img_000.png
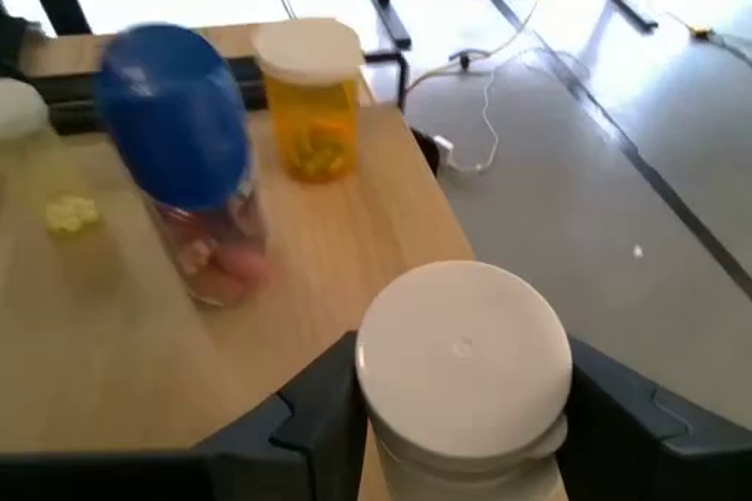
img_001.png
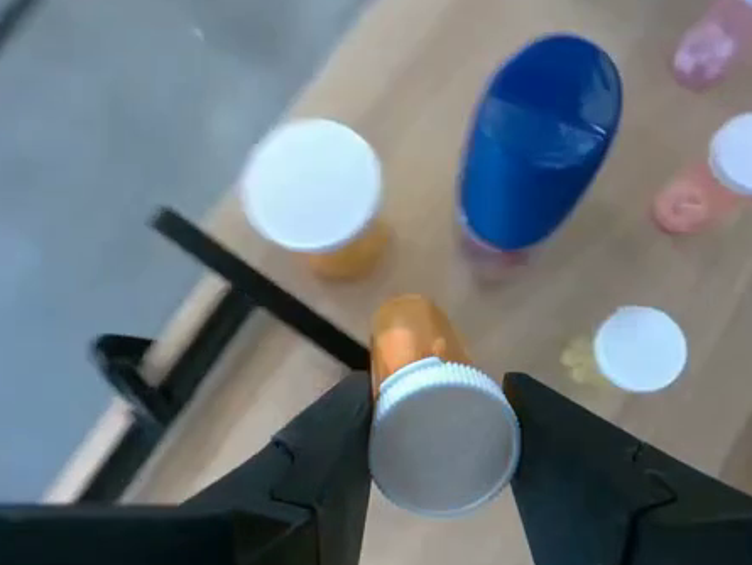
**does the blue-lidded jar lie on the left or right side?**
right

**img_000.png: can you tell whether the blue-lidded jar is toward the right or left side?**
left

